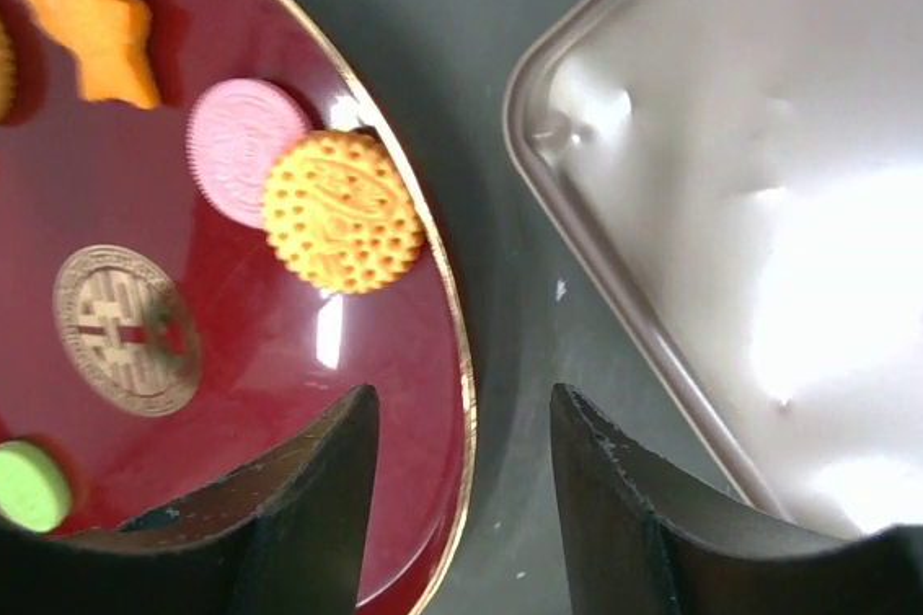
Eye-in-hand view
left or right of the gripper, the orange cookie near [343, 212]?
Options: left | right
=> left
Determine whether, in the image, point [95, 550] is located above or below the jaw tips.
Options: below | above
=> below
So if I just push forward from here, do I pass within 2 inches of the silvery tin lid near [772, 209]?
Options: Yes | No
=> No
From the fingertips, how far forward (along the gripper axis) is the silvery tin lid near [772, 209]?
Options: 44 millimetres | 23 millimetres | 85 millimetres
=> 44 millimetres
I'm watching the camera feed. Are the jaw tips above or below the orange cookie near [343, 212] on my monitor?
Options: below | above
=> below
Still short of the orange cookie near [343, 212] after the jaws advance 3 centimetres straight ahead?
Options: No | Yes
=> Yes
